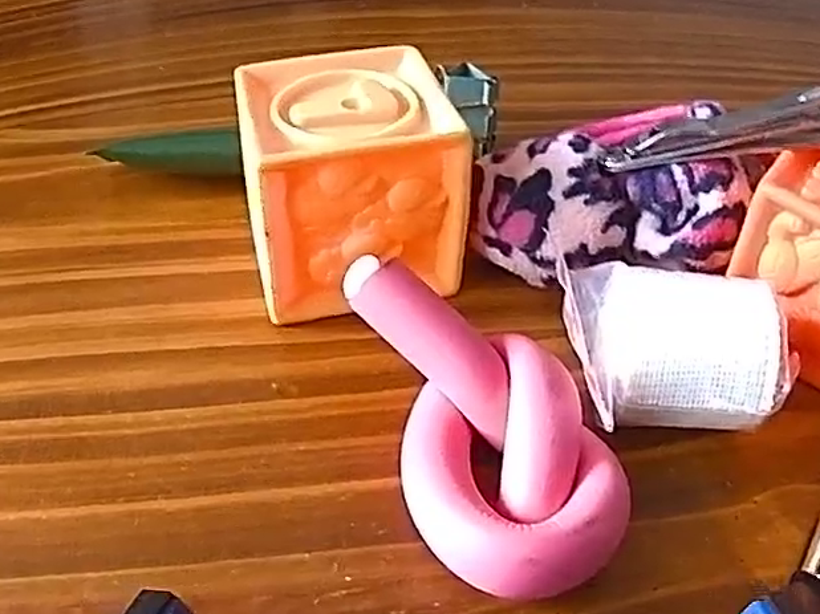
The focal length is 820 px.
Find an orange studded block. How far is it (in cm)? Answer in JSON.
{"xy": [358, 154], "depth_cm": 18.6}
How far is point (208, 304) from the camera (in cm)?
22.1
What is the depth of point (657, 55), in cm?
35.0
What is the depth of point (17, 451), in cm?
18.3
